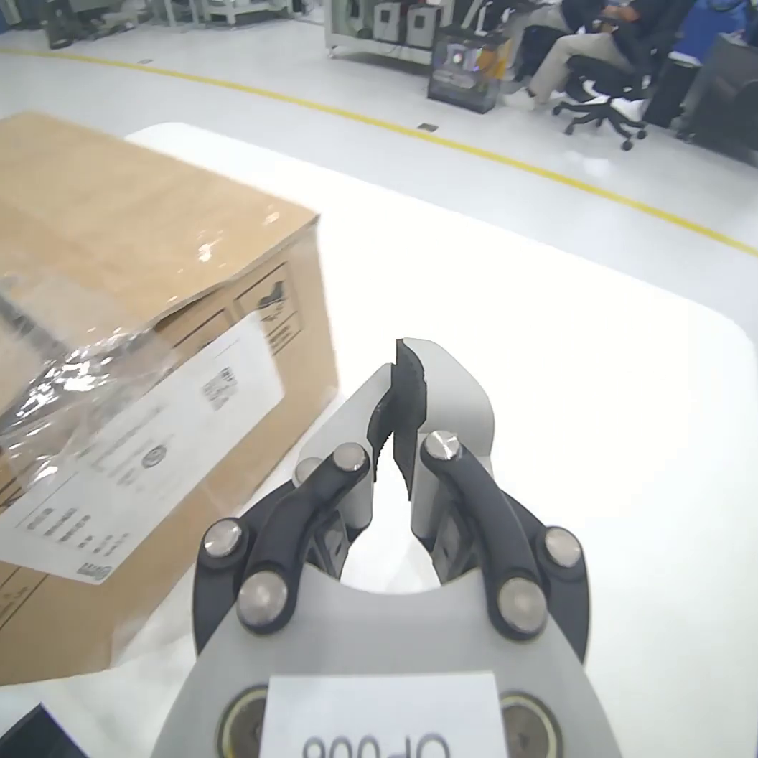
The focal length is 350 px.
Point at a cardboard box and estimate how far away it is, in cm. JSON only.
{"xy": [101, 237], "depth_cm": 15.2}
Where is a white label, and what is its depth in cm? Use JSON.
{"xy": [433, 714], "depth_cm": 4.4}
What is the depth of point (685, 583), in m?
0.223
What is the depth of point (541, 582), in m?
0.064
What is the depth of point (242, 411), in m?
0.193
